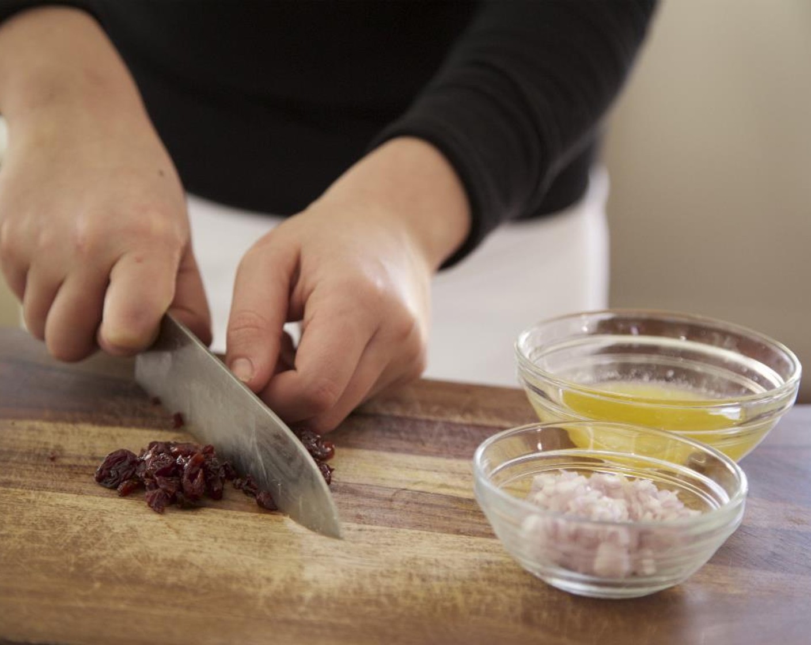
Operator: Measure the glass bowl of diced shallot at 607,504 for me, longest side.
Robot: approximately 9.4 cm
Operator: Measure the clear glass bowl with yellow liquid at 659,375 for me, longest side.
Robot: approximately 12.3 cm
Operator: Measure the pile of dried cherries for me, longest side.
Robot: approximately 9.1 cm
